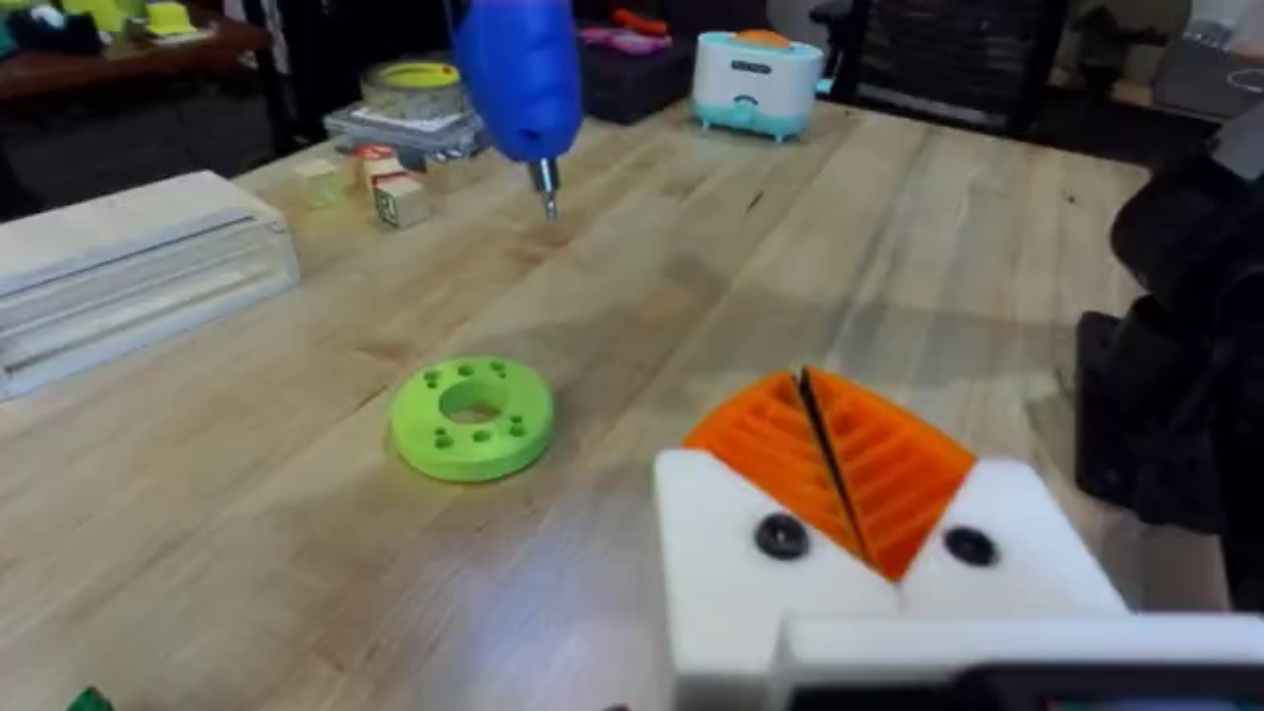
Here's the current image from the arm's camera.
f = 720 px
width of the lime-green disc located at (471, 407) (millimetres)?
Approx. 86 millimetres.
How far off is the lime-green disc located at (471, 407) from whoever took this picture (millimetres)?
Approx. 417 millimetres.
